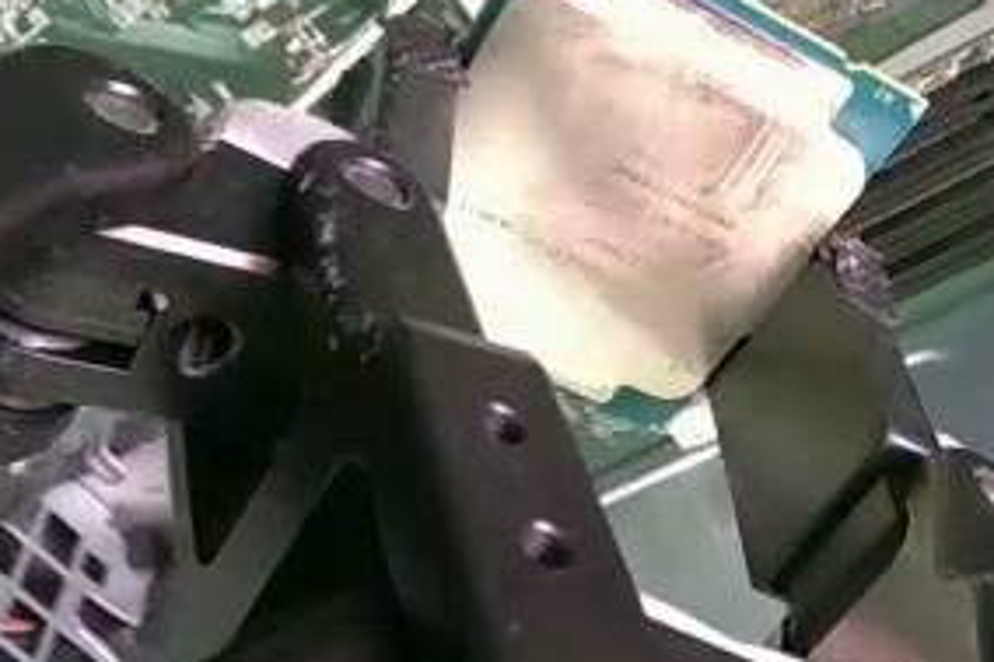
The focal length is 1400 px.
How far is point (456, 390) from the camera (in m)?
0.086
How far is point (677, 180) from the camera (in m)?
0.143
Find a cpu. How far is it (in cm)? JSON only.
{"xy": [684, 176], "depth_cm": 14.2}
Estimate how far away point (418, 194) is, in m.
0.114
